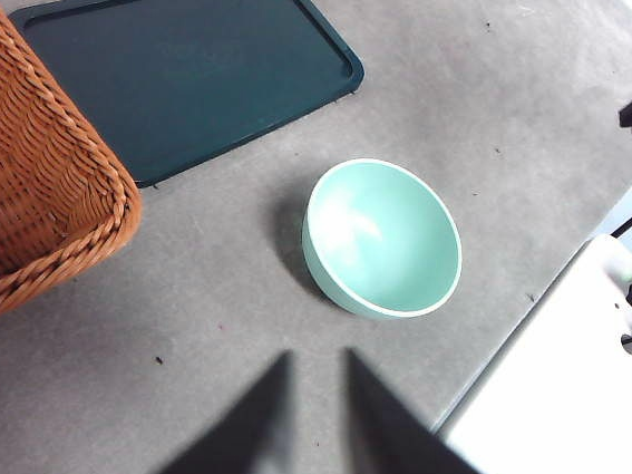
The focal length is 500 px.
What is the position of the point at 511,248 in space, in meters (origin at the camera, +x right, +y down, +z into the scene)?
(0.180, 0.010, 0.468)

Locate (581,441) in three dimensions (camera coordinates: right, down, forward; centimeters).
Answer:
(21.1, 16.2, 40.1)

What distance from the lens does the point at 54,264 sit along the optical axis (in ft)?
0.82

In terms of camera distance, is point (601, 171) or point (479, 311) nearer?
point (479, 311)

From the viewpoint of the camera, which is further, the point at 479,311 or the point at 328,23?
the point at 328,23

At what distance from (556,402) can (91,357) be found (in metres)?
0.35

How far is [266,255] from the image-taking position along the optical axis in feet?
1.21

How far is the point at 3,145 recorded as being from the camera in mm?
318

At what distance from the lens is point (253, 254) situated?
14.35 inches

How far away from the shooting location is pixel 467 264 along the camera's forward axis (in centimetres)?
44.1

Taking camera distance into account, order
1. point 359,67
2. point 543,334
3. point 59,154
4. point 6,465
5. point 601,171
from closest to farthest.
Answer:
point 6,465, point 59,154, point 543,334, point 359,67, point 601,171

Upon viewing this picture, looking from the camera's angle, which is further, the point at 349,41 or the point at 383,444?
the point at 349,41

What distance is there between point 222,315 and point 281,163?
0.14 m

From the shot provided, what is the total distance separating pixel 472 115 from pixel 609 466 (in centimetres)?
34.4

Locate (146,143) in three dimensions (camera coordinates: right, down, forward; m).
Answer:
(-0.122, -0.067, 0.366)

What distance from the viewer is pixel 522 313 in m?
0.44

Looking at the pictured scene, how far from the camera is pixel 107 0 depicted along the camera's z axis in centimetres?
40.6

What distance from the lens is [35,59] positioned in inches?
11.61

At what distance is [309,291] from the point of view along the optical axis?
0.37 metres

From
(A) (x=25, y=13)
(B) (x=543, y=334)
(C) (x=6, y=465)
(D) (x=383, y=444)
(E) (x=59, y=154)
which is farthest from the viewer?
(B) (x=543, y=334)

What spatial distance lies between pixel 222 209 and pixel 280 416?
0.29m

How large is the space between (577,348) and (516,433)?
0.11 metres

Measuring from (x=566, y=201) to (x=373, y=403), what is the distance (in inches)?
20.00
